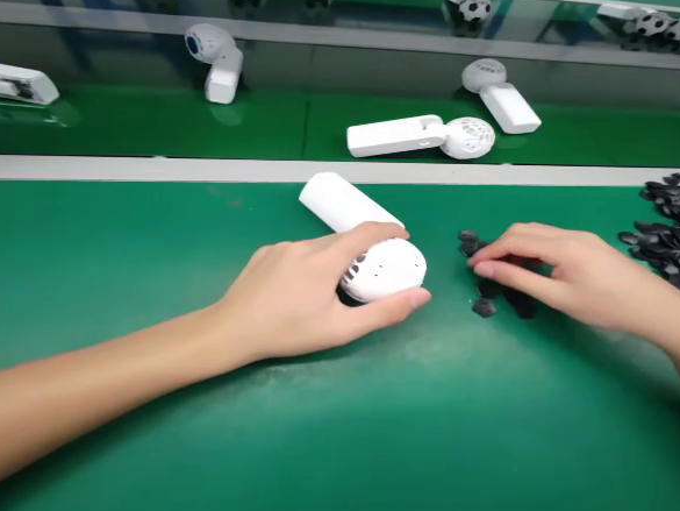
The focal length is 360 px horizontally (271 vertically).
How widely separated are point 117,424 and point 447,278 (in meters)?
0.261

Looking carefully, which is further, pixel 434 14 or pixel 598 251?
pixel 434 14

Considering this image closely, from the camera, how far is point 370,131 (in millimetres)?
377

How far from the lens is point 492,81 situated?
434mm

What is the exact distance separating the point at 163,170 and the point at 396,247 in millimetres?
256

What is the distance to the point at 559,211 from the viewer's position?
1.210ft

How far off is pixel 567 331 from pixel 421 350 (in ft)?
0.428

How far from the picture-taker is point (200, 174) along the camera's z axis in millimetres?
358

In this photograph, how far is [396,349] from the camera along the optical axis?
300mm

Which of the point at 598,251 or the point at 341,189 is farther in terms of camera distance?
the point at 341,189

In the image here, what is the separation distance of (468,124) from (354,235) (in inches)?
9.61

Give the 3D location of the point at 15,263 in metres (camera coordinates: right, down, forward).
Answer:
(-0.261, 0.004, 0.331)

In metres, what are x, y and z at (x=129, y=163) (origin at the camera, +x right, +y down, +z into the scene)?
(-0.208, -0.122, 0.367)

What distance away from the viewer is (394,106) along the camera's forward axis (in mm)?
491

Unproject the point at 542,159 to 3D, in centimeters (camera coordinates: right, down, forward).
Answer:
(26.3, -16.1, 42.2)

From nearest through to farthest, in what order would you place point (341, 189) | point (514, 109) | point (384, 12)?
point (341, 189), point (514, 109), point (384, 12)

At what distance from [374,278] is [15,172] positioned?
35.4 cm

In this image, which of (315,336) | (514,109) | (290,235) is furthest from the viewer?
(514,109)

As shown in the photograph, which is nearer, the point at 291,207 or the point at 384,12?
the point at 291,207

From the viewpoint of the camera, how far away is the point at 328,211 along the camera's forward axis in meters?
0.321

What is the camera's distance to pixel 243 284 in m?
0.269

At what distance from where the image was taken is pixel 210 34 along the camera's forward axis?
43.1cm

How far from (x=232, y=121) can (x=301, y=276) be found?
368mm
